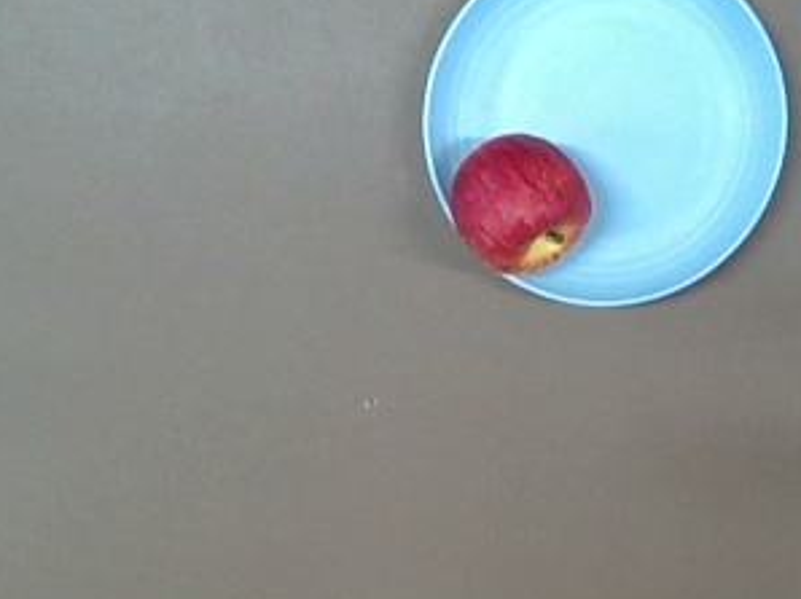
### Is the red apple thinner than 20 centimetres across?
Yes

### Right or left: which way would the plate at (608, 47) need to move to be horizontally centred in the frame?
left

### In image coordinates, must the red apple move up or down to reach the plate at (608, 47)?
up

